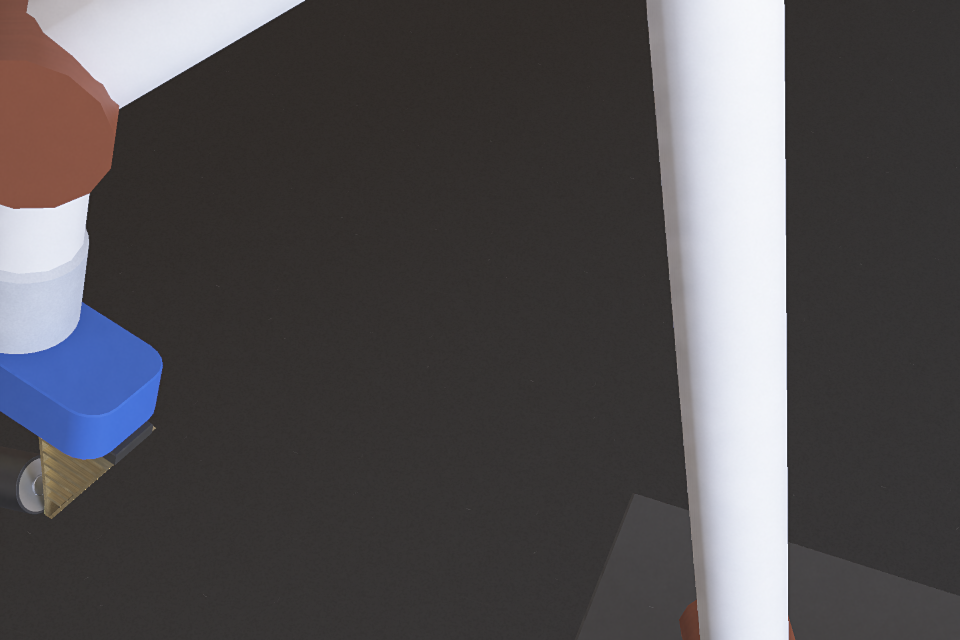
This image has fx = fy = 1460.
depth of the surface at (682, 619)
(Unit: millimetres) 831 millimeters.
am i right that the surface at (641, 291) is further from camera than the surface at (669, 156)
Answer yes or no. Yes.
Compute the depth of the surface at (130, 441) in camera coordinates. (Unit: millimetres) 581 millimeters.
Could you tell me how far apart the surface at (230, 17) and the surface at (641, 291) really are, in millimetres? 1896 millimeters.
